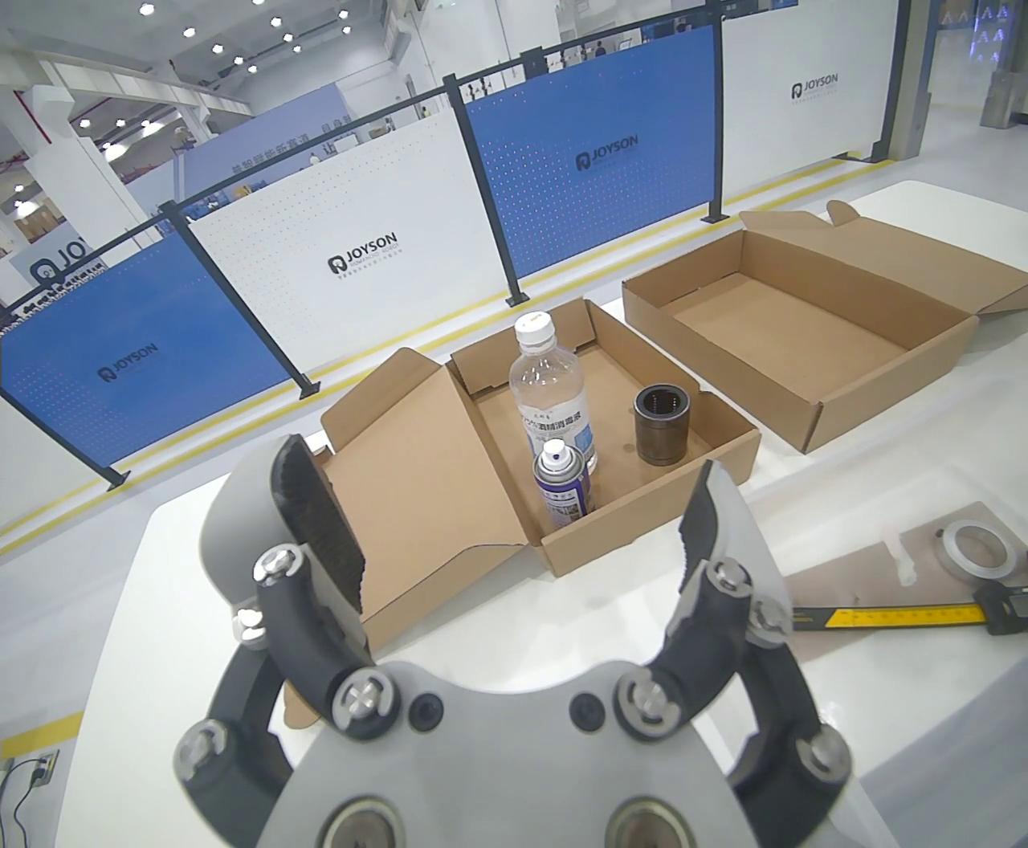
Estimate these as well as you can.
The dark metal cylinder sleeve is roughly 0.048 m across.
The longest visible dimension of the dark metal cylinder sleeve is 0.083 m.
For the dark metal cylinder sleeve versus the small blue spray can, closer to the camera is the small blue spray can.
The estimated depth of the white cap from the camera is 0.298 m.
